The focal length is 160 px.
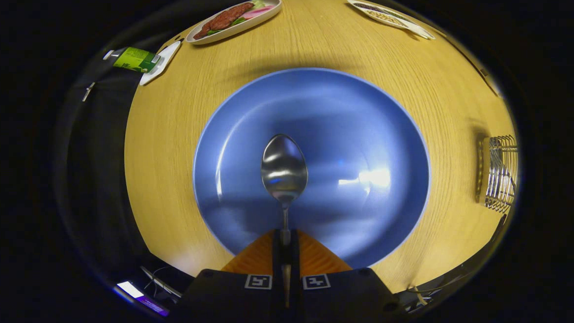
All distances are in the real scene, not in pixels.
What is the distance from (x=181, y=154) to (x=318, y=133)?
0.587ft

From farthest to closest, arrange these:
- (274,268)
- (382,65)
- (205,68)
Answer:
(205,68) → (382,65) → (274,268)

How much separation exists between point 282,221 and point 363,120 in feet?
0.407

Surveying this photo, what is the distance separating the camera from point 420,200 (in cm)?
9.2

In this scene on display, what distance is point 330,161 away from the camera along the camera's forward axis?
0.130m

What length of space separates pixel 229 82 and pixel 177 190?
0.591 ft

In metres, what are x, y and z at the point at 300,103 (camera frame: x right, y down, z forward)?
(0.011, -0.058, 0.132)

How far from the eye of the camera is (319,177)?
0.435 feet

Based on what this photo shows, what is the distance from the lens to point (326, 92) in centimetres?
12.3

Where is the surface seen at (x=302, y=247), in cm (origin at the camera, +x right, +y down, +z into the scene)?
(1.1, 7.0, 10.0)

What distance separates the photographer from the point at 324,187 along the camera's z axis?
0.132 m

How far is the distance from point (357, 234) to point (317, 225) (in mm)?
39

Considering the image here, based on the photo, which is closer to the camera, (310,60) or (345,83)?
(345,83)

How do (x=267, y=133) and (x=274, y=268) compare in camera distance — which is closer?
(x=274, y=268)

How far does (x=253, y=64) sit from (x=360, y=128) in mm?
152

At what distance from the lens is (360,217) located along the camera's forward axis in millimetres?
122

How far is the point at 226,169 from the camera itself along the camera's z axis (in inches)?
5.77

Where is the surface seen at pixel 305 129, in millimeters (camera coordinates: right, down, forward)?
(15, -32, 134)

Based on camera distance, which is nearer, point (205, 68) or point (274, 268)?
point (274, 268)

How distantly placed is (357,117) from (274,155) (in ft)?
0.251

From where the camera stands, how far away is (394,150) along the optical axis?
0.364ft

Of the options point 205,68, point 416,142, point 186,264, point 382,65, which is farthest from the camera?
point 186,264

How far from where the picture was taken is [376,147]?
0.118 m
